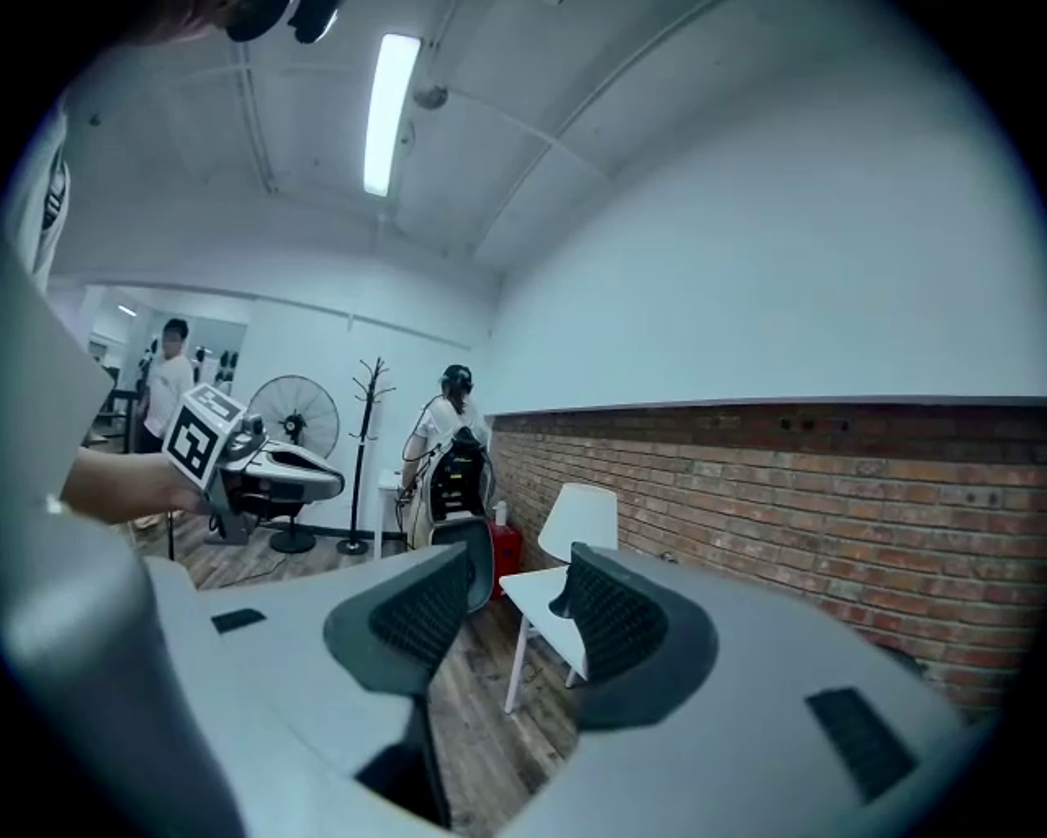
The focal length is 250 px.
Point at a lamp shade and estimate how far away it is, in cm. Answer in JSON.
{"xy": [588, 514], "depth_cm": 57.3}
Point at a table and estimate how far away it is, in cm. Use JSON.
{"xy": [532, 588], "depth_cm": 71.1}
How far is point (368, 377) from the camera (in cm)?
208.0
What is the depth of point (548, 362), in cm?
157.2
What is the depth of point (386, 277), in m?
2.14
